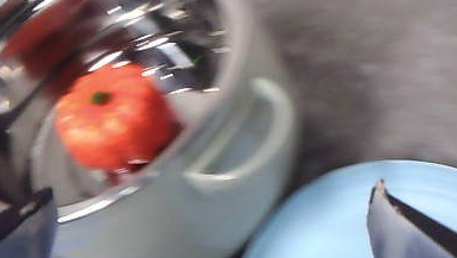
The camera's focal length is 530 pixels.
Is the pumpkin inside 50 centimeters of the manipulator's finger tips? yep
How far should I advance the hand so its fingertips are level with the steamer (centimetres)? 14.3 centimeters
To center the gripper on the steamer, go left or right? left
